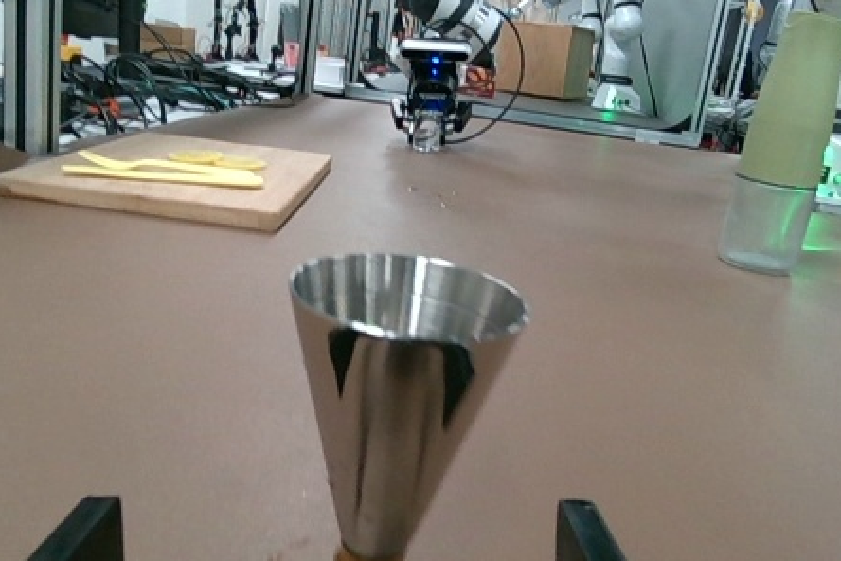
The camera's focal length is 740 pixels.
**True or false: from the camera, it is false that the jigger is right of the bottle at (x=781, y=165)?
a: true
b: false**
a

**If a spotlight sweeping sideways lit the bottle at (x=781, y=165) first and then the jigger, which way was it moving, right or left?
a: right
b: left**
b

